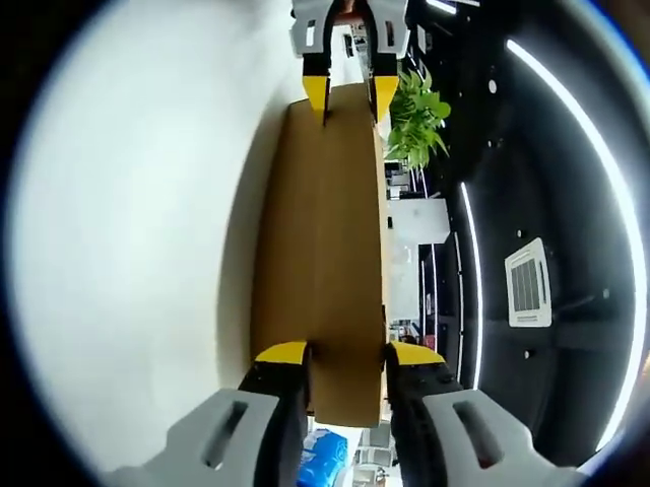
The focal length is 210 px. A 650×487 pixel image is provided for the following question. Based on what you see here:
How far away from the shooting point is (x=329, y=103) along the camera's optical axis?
17.7 cm

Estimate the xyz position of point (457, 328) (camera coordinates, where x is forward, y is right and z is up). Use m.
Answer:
(4.591, 2.975, -2.053)

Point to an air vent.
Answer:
[527, 283]

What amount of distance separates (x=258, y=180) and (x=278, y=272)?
8.4 cm

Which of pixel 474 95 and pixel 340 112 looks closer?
pixel 340 112

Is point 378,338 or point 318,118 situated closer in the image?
point 378,338

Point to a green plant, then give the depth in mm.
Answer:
[413, 112], 547 mm

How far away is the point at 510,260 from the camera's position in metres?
2.259

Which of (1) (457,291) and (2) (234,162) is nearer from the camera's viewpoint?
(2) (234,162)

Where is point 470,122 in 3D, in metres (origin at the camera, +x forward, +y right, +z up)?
(2.983, 2.465, 2.377)

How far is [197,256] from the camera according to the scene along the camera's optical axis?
4.01 inches

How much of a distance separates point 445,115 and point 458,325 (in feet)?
17.672

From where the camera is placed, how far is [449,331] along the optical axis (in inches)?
194.34

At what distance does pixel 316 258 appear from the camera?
0.399ft

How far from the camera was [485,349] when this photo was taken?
2.765m

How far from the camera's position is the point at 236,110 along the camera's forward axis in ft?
0.408

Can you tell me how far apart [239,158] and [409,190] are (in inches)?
240.65

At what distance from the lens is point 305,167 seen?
15.2 centimetres

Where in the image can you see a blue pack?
(321,462)

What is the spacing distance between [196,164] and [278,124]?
12.2 centimetres
